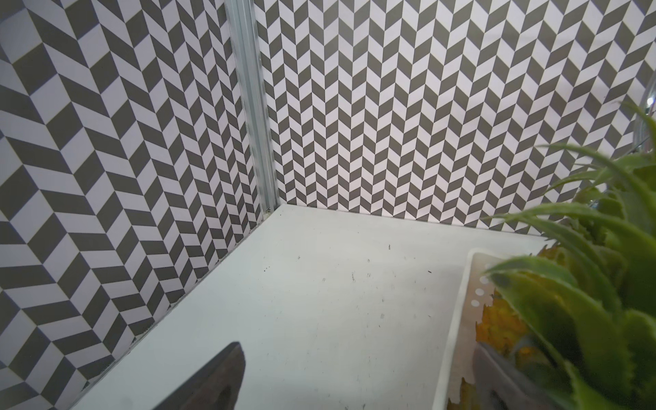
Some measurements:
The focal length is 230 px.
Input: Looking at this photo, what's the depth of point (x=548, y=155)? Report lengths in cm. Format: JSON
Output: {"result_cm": 41.3}
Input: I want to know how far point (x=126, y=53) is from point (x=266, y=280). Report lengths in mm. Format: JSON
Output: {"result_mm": 305}
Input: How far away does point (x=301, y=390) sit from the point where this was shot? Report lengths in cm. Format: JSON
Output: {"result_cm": 21.2}
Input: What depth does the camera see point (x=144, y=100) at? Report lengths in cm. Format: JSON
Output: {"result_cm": 28.6}
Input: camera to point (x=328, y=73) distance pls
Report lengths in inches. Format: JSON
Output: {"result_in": 16.5}
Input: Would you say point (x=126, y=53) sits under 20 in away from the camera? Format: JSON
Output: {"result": true}
